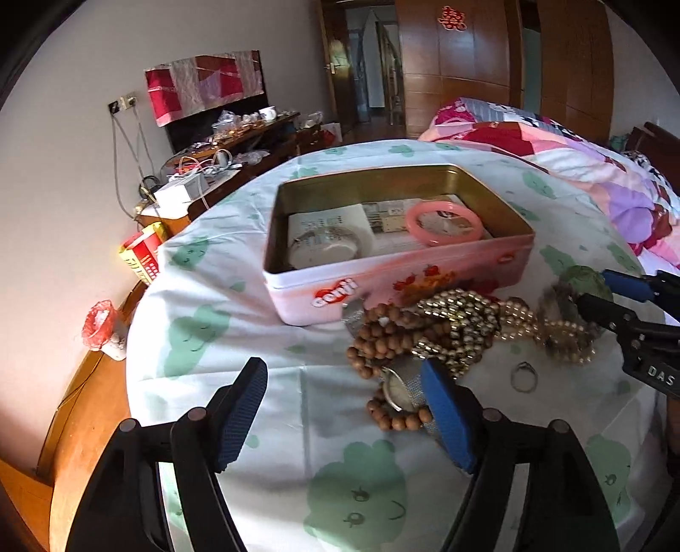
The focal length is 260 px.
Question: Of point (x=413, y=268) and point (x=284, y=190), which one is farther from the camera?
Answer: Point (x=284, y=190)

Question: Tell me the distance from the viewpoint to point (x=295, y=303). A rough figure will do.
Answer: 6 inches

Question: how far is it point (x=413, y=268) to point (x=395, y=335)
A rough figure will do.
Answer: 2 inches

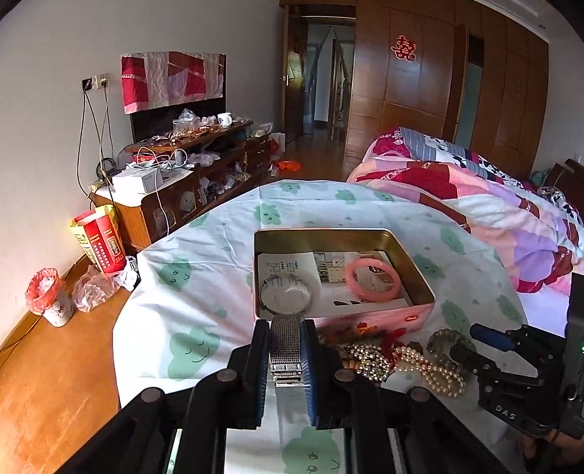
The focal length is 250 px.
Question: Of point (x=303, y=113) and point (x=191, y=276), which one is farther from the camera?
Answer: Point (x=303, y=113)

Question: Tell me the distance from the viewpoint to point (x=95, y=407). A rough figure will do.
Answer: 21 inches

Question: how far is it point (x=336, y=149) to point (x=344, y=82)
A rough figure will do.
Answer: 50 inches

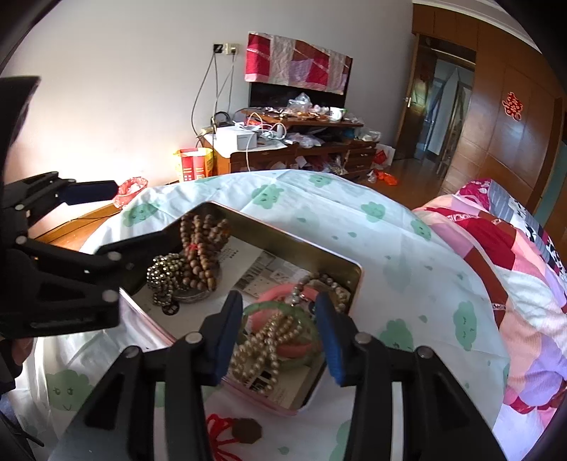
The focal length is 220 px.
Question: Of point (x=425, y=178) and point (x=225, y=149), which one is farther from the camera?
Answer: Point (x=425, y=178)

Question: Tell me the distance from the viewpoint to point (x=443, y=317). A rough figure will do.
Answer: 8 inches

Question: how far is it point (x=425, y=178) to point (x=300, y=158)
A rough figure will do.
Answer: 91 inches

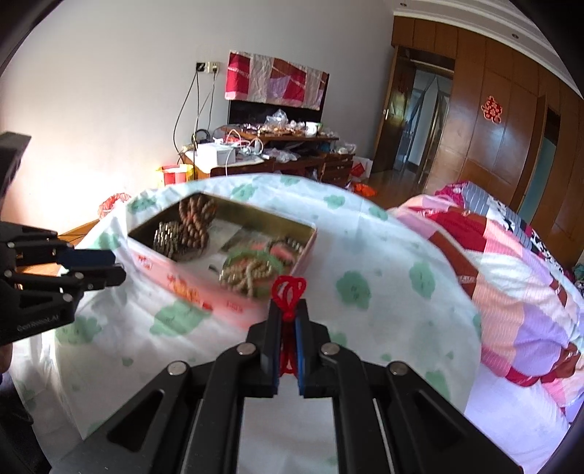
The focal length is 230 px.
Question: Of point (x=370, y=88) and point (x=157, y=319), which one is farther from the camera?
Answer: Point (x=370, y=88)

Question: Tell me the distance from the viewpoint to point (x=464, y=170). A rough figure will do.
Answer: 78 inches

Question: how far is it point (x=122, y=392) to point (x=464, y=170)
A rough figure will do.
Answer: 125 inches

